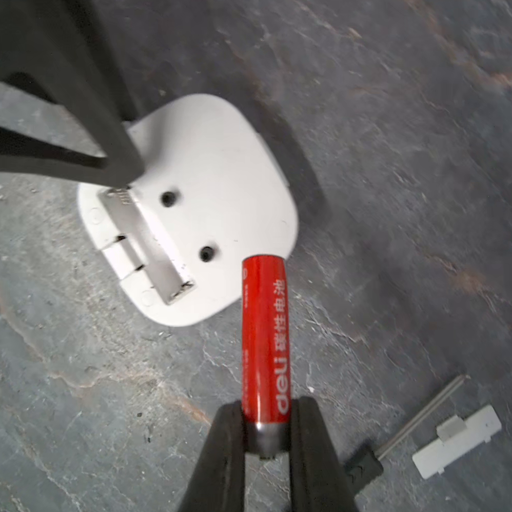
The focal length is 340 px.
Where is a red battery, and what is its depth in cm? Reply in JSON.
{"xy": [264, 270], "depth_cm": 9.5}
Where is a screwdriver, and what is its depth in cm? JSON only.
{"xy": [363, 469], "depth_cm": 19.8}
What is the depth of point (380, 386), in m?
0.208
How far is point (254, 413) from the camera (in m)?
0.085
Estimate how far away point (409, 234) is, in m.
0.205
